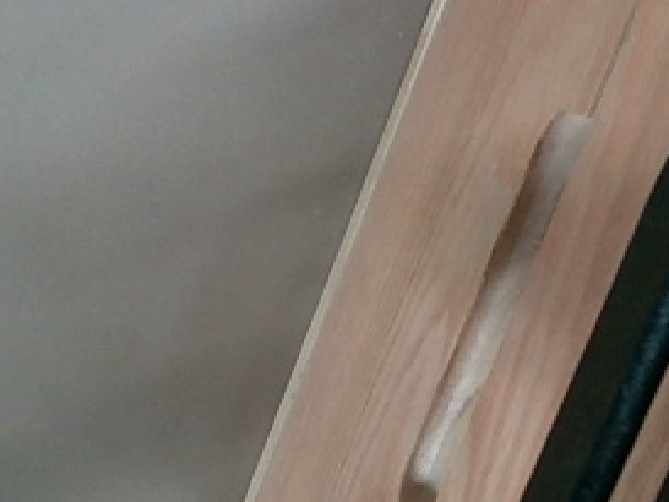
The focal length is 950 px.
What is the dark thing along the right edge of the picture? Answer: Probably part of the gripper
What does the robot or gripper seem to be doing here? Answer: It seems to be reaching for a wooden panel, perhaps to open or close a drawer.
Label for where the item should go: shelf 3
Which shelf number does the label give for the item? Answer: The label says shelf 3.
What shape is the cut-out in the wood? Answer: It is a long, narrow slot.
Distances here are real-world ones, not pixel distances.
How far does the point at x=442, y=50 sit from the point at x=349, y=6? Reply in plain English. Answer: Approximately 4.5 centimetres.
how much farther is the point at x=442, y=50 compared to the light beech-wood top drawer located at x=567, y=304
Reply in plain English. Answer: Just about 13.1 centimetres.
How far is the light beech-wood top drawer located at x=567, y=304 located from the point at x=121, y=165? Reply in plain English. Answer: 20.9 centimetres
